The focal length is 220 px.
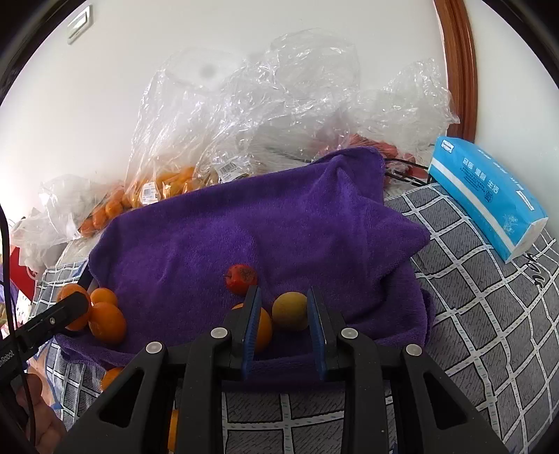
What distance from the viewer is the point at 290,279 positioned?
0.550 feet

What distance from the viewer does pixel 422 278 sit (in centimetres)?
13.7

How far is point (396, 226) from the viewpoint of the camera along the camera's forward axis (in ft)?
0.440

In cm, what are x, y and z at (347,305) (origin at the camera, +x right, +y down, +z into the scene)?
(4.4, 4.7, 14.0)

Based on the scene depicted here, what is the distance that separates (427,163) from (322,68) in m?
0.215

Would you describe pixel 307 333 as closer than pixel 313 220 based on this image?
Yes

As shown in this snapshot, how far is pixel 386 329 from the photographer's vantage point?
0.364ft

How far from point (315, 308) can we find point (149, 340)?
14.6cm

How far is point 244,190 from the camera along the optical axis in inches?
9.63

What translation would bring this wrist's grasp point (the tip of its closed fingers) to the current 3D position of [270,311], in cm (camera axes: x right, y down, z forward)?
(-1.1, 1.6, 1.8)

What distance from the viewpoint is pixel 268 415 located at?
98 millimetres

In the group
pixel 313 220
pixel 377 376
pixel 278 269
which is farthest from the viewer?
pixel 313 220

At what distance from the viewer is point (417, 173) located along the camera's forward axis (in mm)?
243

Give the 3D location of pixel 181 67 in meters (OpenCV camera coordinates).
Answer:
(-0.181, -0.303, 0.259)

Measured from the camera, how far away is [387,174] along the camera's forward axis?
0.239m

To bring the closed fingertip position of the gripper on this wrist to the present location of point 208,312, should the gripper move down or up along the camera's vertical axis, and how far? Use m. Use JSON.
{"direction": "down", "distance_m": 0.022}

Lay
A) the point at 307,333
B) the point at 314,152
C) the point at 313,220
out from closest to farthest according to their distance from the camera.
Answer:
the point at 307,333 → the point at 313,220 → the point at 314,152

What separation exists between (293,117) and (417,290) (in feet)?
0.723

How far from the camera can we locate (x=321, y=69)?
6.69 inches

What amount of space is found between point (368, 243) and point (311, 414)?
12.3 cm

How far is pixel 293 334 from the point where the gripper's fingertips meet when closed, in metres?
0.028

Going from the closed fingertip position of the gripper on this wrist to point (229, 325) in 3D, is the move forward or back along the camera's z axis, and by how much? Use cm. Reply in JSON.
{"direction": "back", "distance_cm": 4.5}

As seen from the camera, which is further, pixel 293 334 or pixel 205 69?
pixel 205 69

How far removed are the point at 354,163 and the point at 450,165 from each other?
4.63 inches

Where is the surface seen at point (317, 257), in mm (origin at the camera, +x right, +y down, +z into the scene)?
(28, 16, 178)

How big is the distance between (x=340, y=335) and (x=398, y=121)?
341 millimetres

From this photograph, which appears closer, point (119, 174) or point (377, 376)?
point (377, 376)
